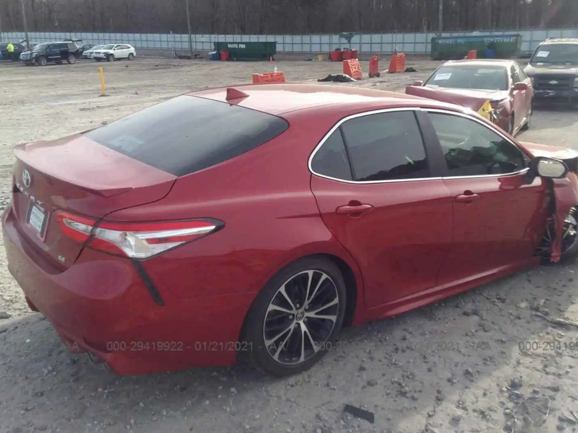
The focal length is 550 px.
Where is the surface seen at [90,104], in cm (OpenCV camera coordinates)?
(-643, -364, 1797)

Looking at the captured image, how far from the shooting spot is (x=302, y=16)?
230ft

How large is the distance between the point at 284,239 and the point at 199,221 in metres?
0.47

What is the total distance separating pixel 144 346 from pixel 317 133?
60.8 inches

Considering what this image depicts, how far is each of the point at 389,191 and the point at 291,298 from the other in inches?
36.5

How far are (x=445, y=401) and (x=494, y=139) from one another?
208 cm

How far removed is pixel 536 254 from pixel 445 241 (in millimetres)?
1377

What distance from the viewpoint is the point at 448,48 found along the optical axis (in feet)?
134

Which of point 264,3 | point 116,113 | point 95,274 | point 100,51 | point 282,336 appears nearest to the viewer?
point 95,274

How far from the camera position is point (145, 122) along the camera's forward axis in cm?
383

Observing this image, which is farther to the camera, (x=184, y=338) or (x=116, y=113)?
(x=116, y=113)

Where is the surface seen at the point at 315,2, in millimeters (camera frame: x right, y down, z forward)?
(3350, -26719, 67810)

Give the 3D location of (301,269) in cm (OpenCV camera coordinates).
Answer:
(7, 30, 310)

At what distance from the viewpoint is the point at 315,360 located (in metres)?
3.44

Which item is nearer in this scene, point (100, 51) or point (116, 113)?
point (116, 113)

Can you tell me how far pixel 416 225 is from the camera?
11.8 ft

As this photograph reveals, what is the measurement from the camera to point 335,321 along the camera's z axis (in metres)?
3.44

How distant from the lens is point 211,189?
2.89m

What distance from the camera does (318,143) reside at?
3303mm

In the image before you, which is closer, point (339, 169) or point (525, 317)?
point (339, 169)

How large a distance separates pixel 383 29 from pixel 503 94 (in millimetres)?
67061

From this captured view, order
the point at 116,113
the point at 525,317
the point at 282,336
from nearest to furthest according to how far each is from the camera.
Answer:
the point at 282,336 < the point at 525,317 < the point at 116,113

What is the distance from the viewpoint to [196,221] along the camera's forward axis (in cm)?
279
